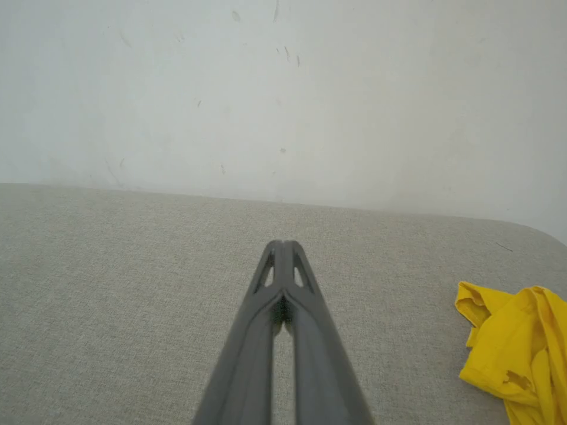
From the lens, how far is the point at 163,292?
286mm

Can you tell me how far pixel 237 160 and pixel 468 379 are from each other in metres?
0.502

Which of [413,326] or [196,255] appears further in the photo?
[196,255]

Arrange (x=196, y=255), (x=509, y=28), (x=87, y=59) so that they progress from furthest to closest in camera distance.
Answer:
(x=87, y=59) → (x=509, y=28) → (x=196, y=255)

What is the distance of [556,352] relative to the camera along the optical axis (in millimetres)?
184

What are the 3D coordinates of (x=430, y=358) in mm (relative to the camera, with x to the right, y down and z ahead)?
(119, 118, 234)

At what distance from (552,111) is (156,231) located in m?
0.629

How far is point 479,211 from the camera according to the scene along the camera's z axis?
22.20 inches

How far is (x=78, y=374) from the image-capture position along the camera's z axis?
218mm

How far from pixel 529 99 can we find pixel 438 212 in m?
0.238

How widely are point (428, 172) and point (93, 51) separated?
0.650 m

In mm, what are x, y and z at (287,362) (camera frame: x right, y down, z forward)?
(4, 118, 230)

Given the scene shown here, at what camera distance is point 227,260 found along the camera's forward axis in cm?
33.0

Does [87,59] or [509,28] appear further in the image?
[87,59]

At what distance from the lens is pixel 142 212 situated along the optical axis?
0.424m

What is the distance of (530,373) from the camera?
0.190m

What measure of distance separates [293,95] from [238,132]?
12.5 cm

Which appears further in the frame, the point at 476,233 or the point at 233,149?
the point at 233,149

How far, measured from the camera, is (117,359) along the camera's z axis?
22.8 cm

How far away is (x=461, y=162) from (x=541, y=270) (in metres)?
0.242

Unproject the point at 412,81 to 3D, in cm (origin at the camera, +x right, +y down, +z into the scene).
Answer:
(20.6, -21.0, 46.1)

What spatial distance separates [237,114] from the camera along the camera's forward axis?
0.539m

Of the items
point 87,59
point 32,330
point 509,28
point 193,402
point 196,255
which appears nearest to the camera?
point 193,402
